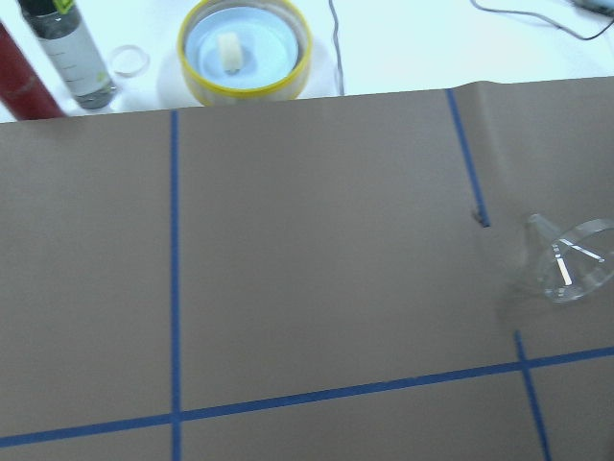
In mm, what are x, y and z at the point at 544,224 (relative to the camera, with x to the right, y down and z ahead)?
(295, -11, 555)

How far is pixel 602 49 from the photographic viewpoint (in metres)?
0.76

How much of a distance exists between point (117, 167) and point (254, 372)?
0.31m

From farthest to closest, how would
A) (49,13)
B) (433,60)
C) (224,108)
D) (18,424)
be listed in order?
(433,60), (224,108), (49,13), (18,424)

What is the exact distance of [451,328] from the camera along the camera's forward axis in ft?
1.76

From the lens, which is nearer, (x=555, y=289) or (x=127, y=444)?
(x=127, y=444)

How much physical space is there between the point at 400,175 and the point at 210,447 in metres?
0.40

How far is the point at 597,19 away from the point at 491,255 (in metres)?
0.56

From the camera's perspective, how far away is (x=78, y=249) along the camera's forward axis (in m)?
0.53

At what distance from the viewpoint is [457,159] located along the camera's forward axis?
0.60 meters

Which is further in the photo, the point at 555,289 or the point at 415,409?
the point at 555,289

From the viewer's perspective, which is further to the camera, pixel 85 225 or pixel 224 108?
pixel 224 108

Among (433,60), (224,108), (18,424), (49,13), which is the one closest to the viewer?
(18,424)

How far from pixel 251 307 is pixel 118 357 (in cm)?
15.5

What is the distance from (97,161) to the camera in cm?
57.6

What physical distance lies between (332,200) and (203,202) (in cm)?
16.4

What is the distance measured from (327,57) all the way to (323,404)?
517 mm

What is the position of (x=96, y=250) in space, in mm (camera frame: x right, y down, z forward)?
(-251, 20, 532)

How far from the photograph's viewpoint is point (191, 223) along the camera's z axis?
1.799ft

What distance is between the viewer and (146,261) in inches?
21.31

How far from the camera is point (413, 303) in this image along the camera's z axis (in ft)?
1.79

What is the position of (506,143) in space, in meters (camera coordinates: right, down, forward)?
(0.270, -0.122, 0.607)

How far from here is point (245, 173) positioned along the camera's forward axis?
585 mm
